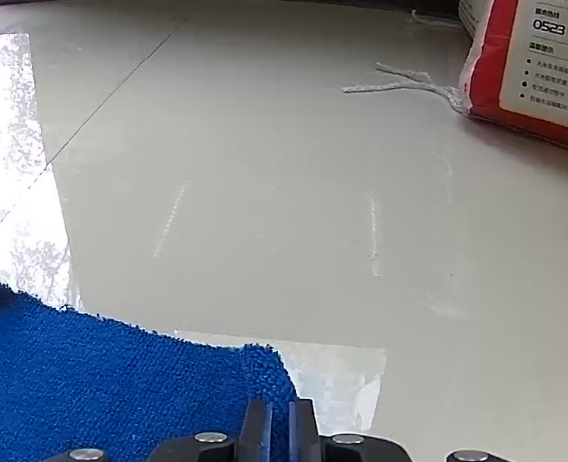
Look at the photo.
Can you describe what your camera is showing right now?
A blue cloth with a fuzzy texture lies at the lower left, with its corner by the gripper's jaws. The surface beneath is pale and glossy, with bright reflections and a few faint marks. At the upper right is part of a red and white bag with printed text and some loose white string.
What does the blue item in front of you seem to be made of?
Fuzzy fabric, like terry cloth or microfiber.
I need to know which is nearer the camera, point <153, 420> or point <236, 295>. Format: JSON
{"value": "point <153, 420>"}
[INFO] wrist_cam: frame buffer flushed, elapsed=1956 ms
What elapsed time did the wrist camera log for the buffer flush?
1956 ms
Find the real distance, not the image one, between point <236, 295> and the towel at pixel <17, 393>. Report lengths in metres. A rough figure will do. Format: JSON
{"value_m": 0.11}
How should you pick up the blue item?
Pinch a raised edge and lift gently.
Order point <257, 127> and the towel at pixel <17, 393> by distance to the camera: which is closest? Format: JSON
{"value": "towel at pixel <17, 393>"}
